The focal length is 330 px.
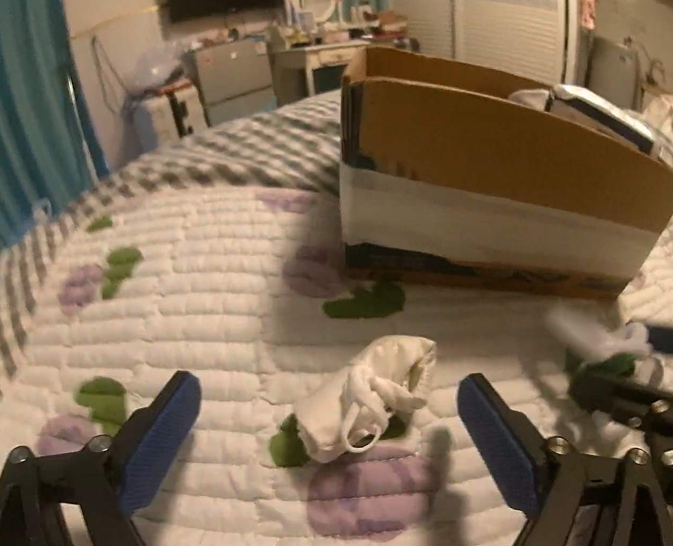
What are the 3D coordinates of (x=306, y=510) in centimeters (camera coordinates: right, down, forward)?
(-1.0, 8.7, 9.8)

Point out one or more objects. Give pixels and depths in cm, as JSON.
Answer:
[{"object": "open cardboard box", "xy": [501, 181], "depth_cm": 13.1}, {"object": "crumpled white face mask", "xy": [374, 396], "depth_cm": 10.7}]

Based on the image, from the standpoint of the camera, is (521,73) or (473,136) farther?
(521,73)

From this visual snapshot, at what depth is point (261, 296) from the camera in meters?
0.17

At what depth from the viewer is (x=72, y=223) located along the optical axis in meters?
0.22

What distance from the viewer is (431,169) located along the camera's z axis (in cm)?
13.3

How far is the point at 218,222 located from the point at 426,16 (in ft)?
8.65

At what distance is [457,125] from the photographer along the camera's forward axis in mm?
118

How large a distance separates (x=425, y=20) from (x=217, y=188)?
2.60 meters

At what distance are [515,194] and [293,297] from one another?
0.399ft

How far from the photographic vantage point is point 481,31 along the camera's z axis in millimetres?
1633

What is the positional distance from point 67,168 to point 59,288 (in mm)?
1787

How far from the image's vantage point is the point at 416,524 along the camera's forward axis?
9.3cm

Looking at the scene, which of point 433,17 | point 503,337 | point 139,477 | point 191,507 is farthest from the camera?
point 433,17

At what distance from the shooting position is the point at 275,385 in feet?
0.44

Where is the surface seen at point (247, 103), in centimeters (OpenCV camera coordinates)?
(-45.0, -87.4, 148.8)

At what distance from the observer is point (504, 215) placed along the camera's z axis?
0.466 ft

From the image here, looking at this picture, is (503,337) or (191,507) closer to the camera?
(191,507)
